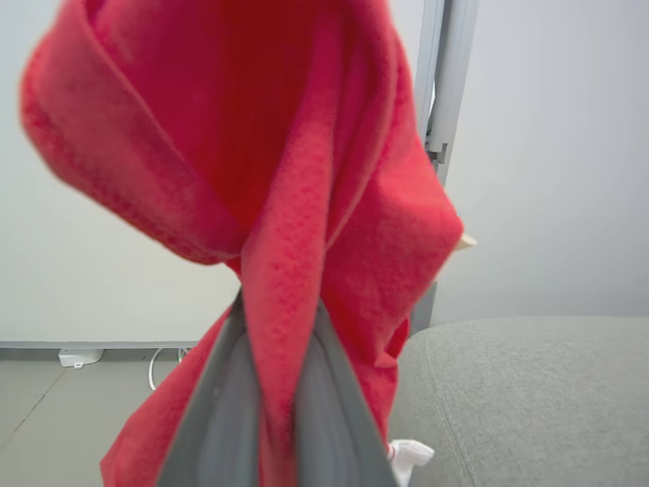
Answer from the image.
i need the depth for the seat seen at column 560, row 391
Around 30.8 centimetres

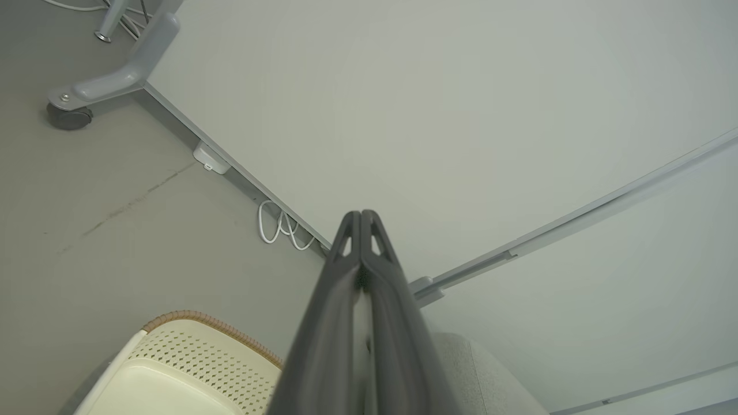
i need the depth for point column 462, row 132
Around 67.3 centimetres

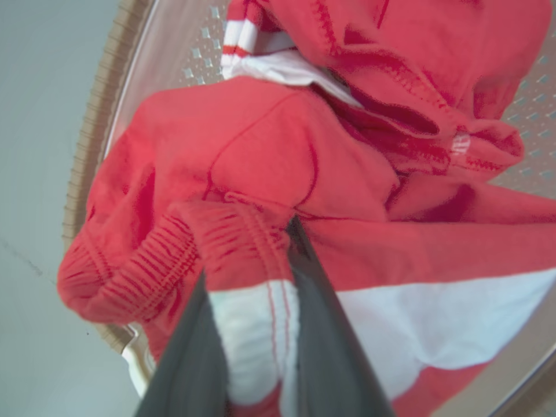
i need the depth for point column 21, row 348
Around 40.3 centimetres

